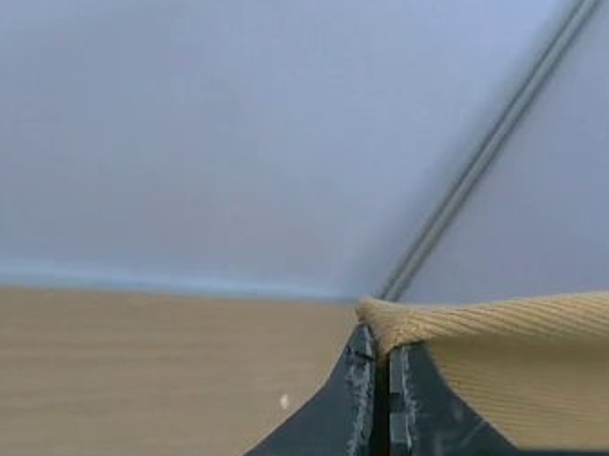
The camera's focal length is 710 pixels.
distance from camera to pixel (x=299, y=326) (mm):
1070
point-to-point distance pixel (x=486, y=154)–pixel (x=428, y=248) (mm):
187
real distance pixel (x=548, y=93) to pixel (x=281, y=277) (mm):
484
pixel (x=548, y=93) depth from viewpoint (mm):
1022
